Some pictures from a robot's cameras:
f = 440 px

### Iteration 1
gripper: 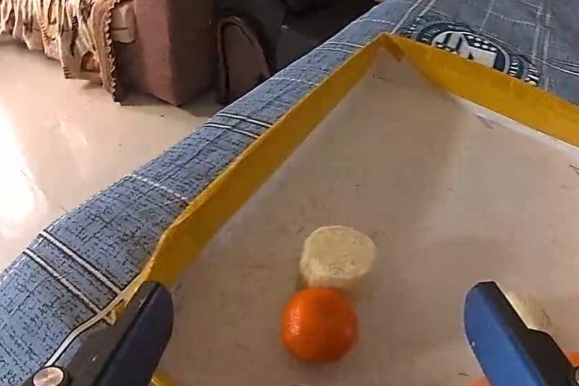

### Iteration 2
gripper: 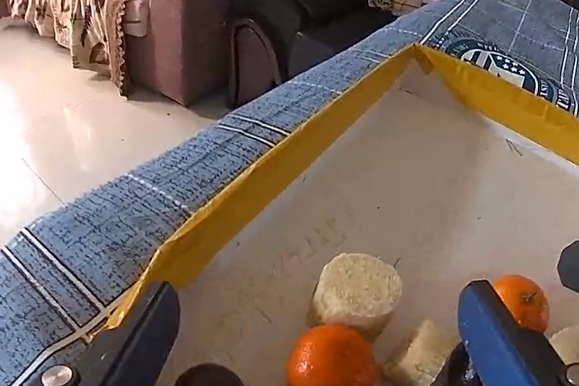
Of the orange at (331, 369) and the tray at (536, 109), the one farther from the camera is the tray.
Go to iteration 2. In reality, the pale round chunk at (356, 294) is 0.035 m wide.
